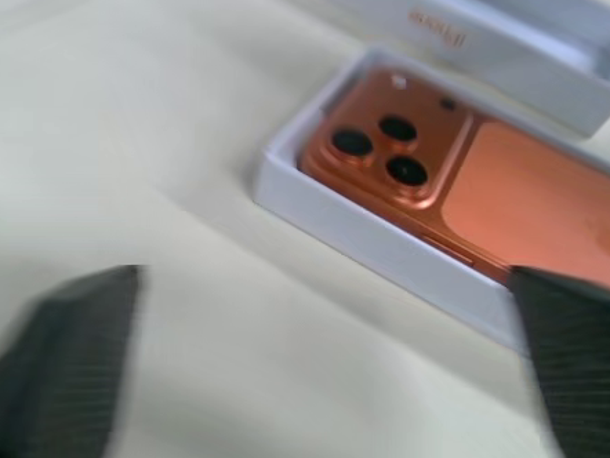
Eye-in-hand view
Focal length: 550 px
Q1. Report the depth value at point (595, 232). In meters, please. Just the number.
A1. 0.182

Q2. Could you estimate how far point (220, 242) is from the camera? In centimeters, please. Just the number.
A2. 16.1

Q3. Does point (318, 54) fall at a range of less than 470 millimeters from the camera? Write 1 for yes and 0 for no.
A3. 1

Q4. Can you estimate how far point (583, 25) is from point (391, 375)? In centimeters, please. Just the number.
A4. 27.1

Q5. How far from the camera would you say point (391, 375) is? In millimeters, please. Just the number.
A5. 146

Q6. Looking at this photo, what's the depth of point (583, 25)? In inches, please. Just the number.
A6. 12.6

